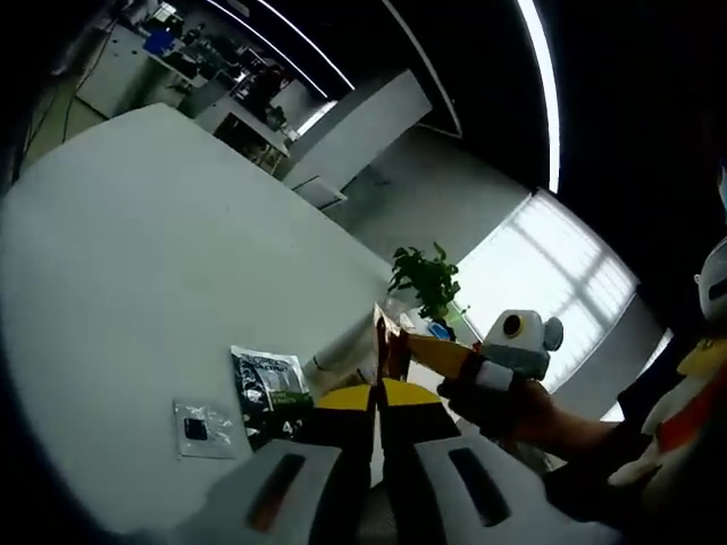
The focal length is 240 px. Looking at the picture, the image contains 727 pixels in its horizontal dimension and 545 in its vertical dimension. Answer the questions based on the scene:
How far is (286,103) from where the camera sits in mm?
4154

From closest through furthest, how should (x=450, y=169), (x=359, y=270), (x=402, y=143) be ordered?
(x=359, y=270)
(x=450, y=169)
(x=402, y=143)

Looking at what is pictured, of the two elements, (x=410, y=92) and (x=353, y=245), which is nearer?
(x=353, y=245)

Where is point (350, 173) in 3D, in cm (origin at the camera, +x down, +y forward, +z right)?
(-131.8, 303.2, -24.2)

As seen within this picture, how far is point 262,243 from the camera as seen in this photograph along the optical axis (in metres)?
0.54

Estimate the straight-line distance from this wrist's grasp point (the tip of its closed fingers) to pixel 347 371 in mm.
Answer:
248

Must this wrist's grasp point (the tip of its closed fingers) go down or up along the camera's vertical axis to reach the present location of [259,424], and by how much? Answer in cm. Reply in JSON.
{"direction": "down", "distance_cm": 12.5}

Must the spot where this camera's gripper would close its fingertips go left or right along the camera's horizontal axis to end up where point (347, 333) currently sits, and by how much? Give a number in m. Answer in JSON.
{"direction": "left", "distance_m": 0.027}

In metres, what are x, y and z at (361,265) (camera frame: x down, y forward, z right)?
(-0.029, 1.153, -0.032)

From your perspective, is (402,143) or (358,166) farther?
(402,143)

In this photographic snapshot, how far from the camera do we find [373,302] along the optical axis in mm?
880

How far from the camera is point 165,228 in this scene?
283mm

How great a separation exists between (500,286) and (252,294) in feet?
8.20

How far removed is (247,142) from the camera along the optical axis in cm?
242.0

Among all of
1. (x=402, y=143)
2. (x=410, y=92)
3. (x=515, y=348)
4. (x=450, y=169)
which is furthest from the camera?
(x=402, y=143)

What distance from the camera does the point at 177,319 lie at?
22.0 cm

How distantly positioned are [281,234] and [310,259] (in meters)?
0.12

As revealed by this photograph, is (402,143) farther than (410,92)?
Yes

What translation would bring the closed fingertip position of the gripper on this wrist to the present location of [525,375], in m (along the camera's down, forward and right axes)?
(0.060, 0.073, 0.169)

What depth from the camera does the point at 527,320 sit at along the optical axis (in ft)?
0.68

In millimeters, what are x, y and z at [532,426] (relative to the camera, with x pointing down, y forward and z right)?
(167, 171, 176)

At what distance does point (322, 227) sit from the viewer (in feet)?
3.54

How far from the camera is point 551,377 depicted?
1.66m

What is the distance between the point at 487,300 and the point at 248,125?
9.910 ft

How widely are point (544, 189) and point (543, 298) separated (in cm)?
137.0

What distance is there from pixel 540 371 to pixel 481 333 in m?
2.36

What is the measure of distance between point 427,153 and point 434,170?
0.42m
